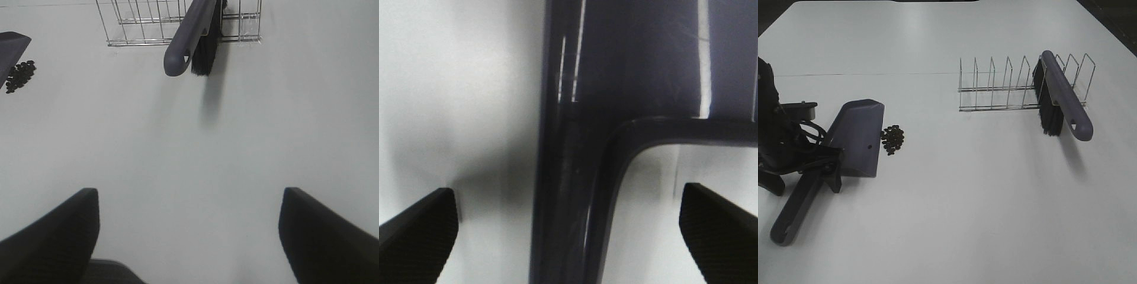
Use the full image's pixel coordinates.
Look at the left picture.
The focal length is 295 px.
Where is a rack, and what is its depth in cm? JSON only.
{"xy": [136, 23], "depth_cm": 63.1}
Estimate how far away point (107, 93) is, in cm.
50.1
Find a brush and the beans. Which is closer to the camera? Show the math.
Brush: at (189, 35), depth ≈ 35.4 cm
Beans: at (18, 74), depth ≈ 55.1 cm
Compare the depths: 35.4 < 55.1
Closer: brush
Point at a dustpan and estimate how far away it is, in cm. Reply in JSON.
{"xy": [9, 44], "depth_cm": 61.4}
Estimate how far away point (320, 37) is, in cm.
55.0
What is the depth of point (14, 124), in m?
0.471
